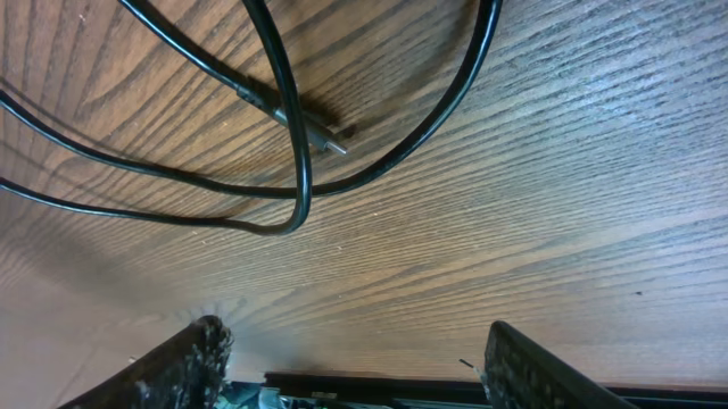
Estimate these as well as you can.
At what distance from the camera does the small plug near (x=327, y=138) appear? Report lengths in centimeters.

about 13 centimeters

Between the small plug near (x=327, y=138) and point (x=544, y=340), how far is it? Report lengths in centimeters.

about 21 centimeters

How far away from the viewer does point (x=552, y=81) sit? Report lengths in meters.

about 0.10 meters

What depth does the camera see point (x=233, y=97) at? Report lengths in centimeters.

about 14 centimeters

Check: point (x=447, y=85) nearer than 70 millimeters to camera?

no

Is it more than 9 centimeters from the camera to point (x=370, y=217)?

yes

